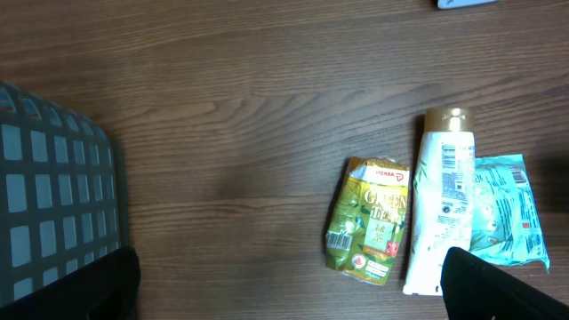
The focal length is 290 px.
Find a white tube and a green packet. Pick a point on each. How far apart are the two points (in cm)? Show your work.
White tube: pixel (443, 182), depth: about 30.9 cm
Green packet: pixel (364, 234), depth: about 31.1 cm
Gap in the image plane: about 10.1 cm
Depth gap = 31.1 - 30.9 = 0.2 cm
Distance = sqrt(gap in the image plane^2 + depth gap^2) = sqrt(10.1^2 + 0.2^2) = 10.1 cm
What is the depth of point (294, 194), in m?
0.354
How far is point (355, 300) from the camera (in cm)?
34.4
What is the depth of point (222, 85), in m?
0.366
